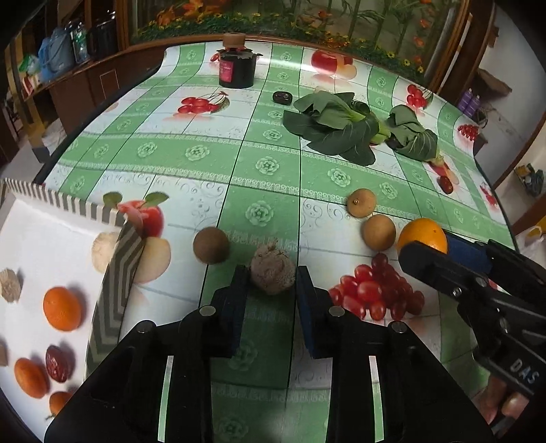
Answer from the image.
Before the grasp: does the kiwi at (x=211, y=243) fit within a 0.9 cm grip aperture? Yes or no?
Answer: No
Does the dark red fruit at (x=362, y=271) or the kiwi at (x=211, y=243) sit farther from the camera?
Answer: dark red fruit
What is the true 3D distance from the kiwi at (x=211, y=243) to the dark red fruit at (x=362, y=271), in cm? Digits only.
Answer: 10.7
